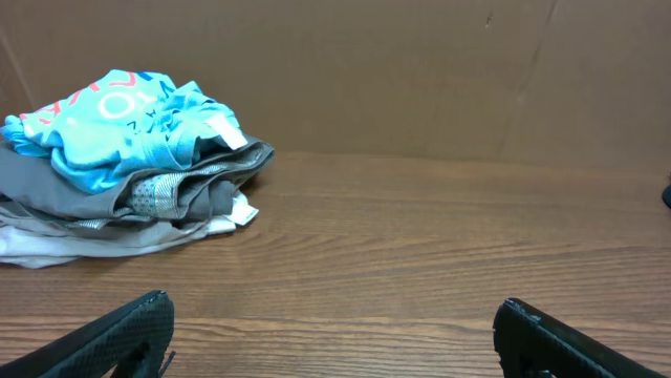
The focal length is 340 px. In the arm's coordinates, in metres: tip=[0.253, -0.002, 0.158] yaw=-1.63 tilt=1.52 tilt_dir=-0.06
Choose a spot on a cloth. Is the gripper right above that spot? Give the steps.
Cloth: pixel (106, 141)
Spot straight below the gripper: below the image
Offset right in the image ≈ -0.219 m
Offset up in the image ≈ 0.242 m
Image right, in the arm's axes = (cos(yaw), sin(yaw)) = (cos(-1.63), sin(-1.63)) = (-0.059, -0.998)
Image up, in the arm's axes = (-sin(yaw), cos(yaw)) = (0.998, -0.059)
Move = offset right · image right + offset up · image up = -0.219 · (-0.059, -0.998) + 0.242 · (0.998, -0.059) = (0.254, 0.204) m
Goal = tip + move = (0.253, -0.002) + (0.254, 0.204) = (0.507, 0.202) m
Distance to move = √(0.254² + 0.204²) = 0.326 m
Lined up (within 0.02 m)? 0.326 ≥ 0.02, so no
